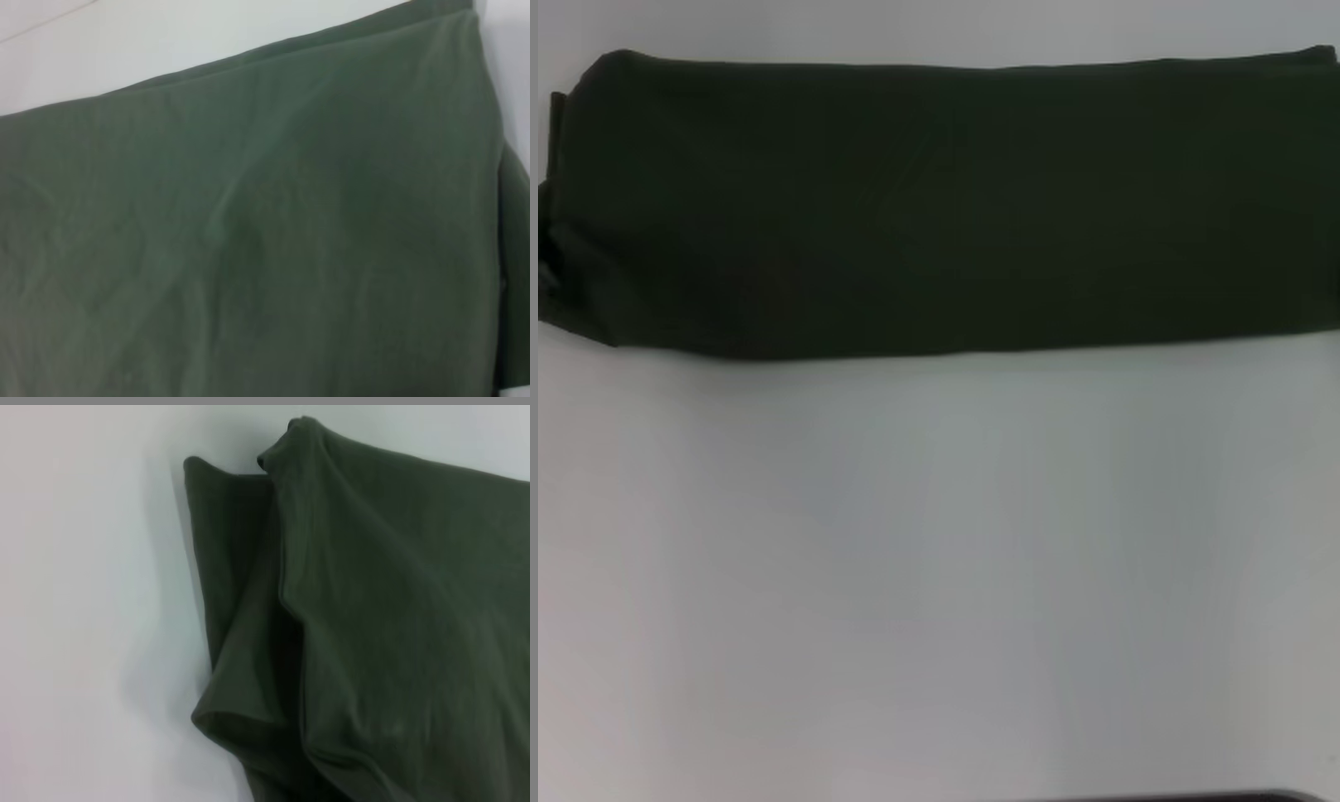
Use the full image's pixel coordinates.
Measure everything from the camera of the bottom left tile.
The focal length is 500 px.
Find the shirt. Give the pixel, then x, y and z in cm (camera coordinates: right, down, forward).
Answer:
[397, 620], at (6.3, 0.6, 23.0)

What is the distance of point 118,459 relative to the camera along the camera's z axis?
0.745 ft

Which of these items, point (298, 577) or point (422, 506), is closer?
point (298, 577)

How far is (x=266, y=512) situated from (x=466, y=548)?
12.2 cm

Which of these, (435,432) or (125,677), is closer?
(125,677)

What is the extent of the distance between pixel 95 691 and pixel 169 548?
0.070 m

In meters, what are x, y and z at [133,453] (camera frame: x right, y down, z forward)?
(-0.058, -0.070, 0.231)

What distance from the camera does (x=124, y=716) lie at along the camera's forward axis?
0.196 metres

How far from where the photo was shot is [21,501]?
0.203 m

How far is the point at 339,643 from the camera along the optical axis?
211 millimetres

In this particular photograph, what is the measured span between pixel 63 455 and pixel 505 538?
246 mm

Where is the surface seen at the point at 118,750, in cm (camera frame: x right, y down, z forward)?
(-5.3, 5.4, 19.1)

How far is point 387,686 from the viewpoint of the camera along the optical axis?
0.710 feet

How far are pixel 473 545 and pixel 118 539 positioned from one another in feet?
0.640

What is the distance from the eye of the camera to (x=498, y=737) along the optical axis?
0.244 metres

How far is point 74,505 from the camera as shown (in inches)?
8.36

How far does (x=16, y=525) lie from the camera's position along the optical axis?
0.200 meters

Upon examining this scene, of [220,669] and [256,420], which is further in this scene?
[256,420]
